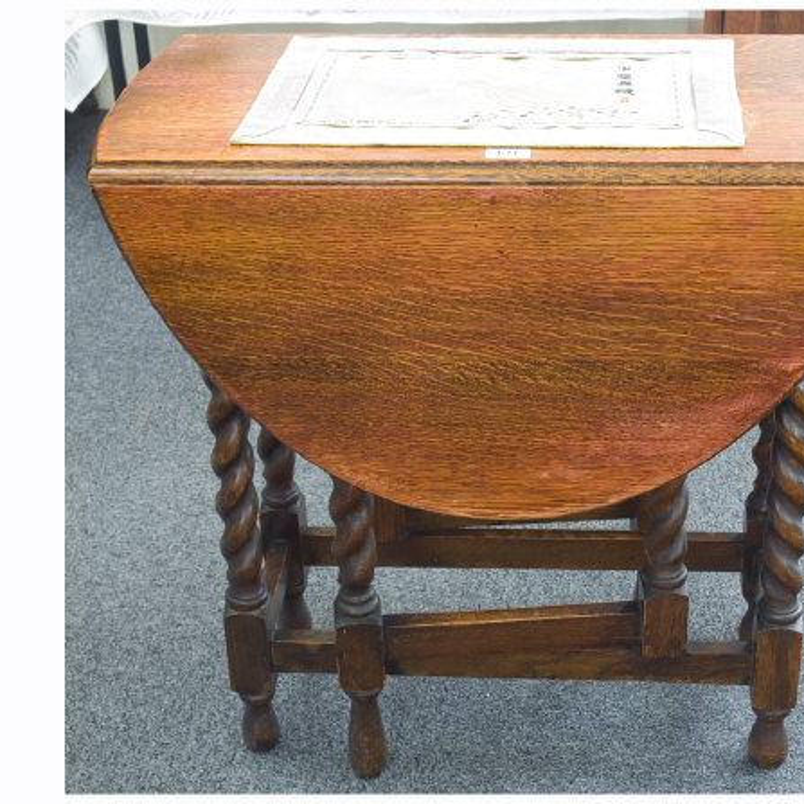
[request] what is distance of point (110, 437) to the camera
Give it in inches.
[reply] roughly 115.1 inches
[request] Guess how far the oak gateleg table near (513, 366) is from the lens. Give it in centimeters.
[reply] roughly 202.4 centimeters
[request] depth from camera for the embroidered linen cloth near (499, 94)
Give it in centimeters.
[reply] roughly 211.8 centimeters
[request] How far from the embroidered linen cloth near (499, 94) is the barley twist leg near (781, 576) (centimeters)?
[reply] roughly 58.5 centimeters
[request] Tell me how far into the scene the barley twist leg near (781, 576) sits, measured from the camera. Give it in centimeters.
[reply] roughly 220.0 centimeters
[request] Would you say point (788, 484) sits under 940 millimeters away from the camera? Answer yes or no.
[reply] no
